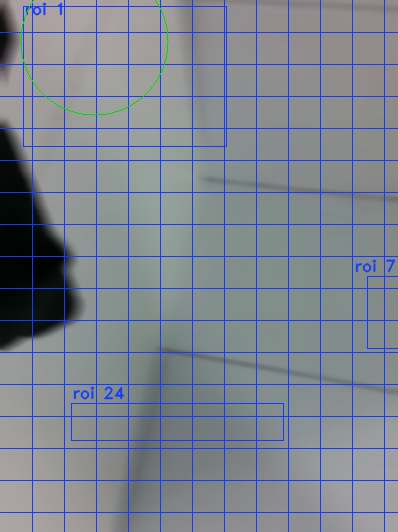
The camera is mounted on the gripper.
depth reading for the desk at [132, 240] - 76.1 centimetres
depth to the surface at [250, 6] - 87.5 centimetres
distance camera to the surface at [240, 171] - 117.1 centimetres
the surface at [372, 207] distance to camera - 113.2 centimetres
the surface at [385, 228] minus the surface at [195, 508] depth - 24.8 centimetres
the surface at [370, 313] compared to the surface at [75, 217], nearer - the surface at [75, 217]
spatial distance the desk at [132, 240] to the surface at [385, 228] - 57.3 centimetres
